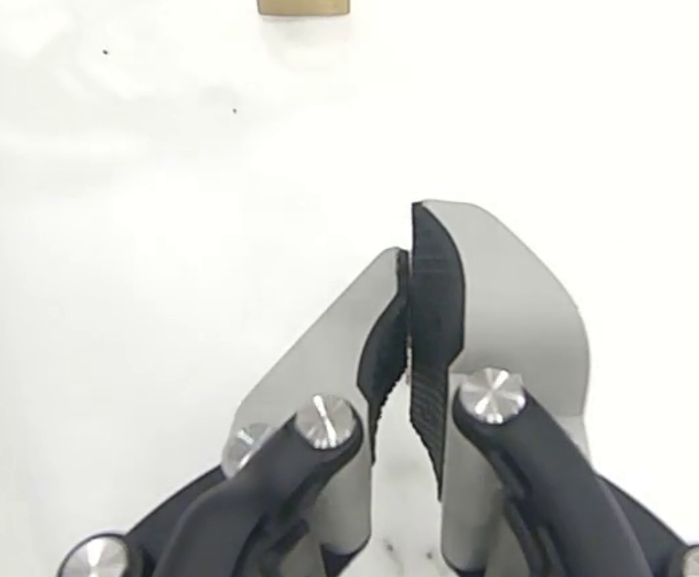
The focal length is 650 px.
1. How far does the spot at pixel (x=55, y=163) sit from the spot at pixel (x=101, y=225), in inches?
Somewhere around 1.5 inches.
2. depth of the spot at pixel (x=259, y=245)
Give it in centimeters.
That's 23.6 centimeters.
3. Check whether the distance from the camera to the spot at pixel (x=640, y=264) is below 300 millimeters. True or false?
True.
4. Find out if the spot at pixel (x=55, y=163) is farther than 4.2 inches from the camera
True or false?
True.
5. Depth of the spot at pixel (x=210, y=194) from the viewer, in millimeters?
I'd say 248 millimeters.
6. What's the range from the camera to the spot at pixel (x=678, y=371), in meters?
About 0.212 meters from the camera.
